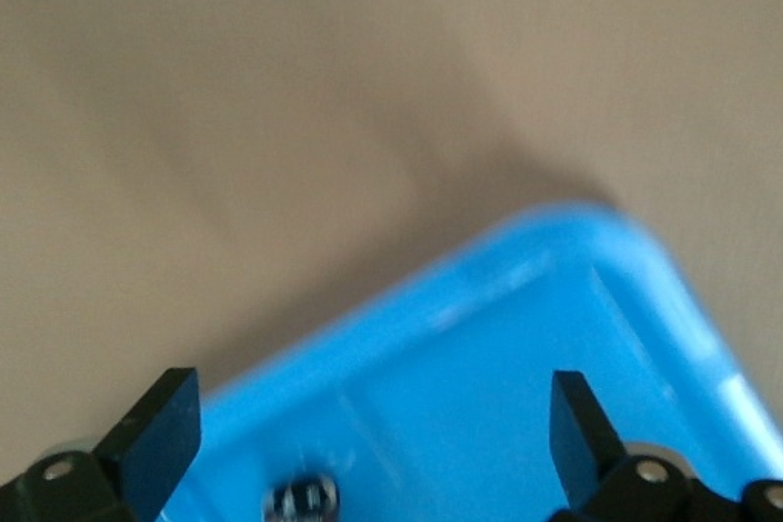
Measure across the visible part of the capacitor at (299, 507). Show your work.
True size ≈ 2.9 cm
Edges: (266, 507), (337, 507)
Apparent size = 337 - 266 = 71 px
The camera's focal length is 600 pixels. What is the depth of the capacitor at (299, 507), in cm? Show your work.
Depth = focal length × true size / apparent size = 600 × 2.9 / 71 = 24.5 cm
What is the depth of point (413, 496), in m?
0.23
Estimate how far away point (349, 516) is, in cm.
24.1
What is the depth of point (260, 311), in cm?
24.0
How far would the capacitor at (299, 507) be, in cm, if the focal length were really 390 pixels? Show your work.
Depth = focal length × true size / apparent size = 390 × 2.9 / 71 = 15.9 cm
